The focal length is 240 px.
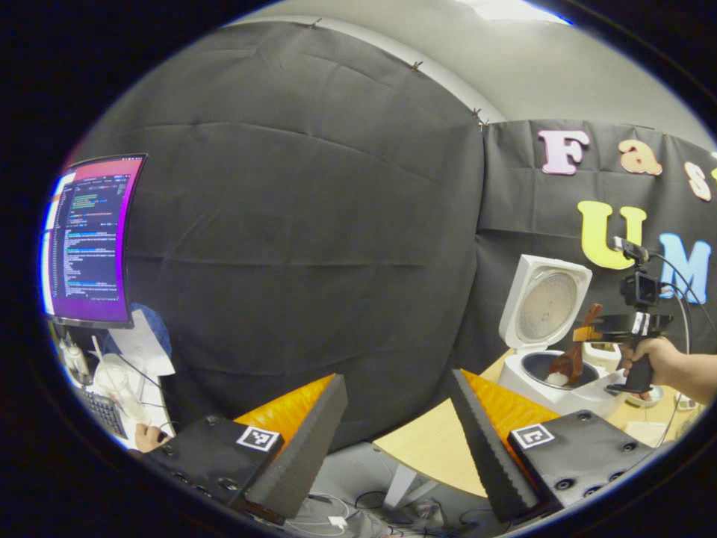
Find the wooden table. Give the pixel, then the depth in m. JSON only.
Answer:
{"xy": [431, 448], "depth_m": 0.342}

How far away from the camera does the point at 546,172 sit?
83.9 centimetres

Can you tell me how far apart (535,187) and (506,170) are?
0.213 meters

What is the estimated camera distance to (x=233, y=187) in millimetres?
535

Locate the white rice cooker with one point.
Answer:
(591, 396)

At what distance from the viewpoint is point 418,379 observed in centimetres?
102.6

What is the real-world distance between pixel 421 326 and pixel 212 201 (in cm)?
94.4

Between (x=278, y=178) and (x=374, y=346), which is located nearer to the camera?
(x=278, y=178)

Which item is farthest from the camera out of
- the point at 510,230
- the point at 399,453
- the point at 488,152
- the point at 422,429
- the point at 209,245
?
the point at 488,152

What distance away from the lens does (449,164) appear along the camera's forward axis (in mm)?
979

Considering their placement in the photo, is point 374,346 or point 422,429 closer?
point 422,429

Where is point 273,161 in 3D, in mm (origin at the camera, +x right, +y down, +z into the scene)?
(-247, -335, 577)

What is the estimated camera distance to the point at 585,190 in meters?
0.669

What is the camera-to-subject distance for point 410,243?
0.897 m

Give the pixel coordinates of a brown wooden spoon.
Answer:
(573, 359)

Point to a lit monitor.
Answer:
[91,239]

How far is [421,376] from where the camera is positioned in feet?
3.389

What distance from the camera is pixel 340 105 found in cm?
64.6

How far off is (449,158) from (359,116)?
20.74 inches

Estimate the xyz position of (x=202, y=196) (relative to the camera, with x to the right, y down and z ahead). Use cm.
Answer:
(-40.8, -20.7, 49.2)

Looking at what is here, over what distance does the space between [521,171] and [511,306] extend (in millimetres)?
996
